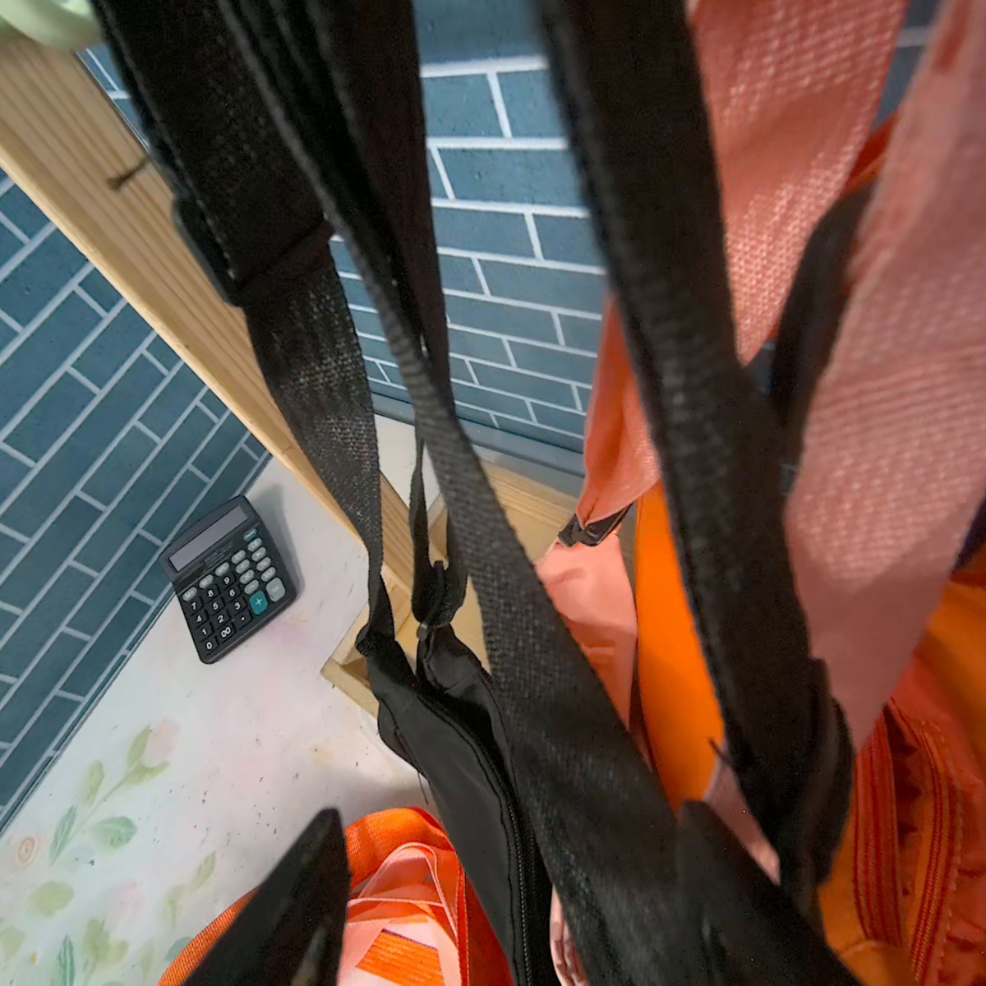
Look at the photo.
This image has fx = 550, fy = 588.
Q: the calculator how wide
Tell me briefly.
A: Edge to edge, the calculator spans 0.117m.
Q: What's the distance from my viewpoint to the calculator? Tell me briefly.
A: The camera sees the calculator at a depth of 0.611m.
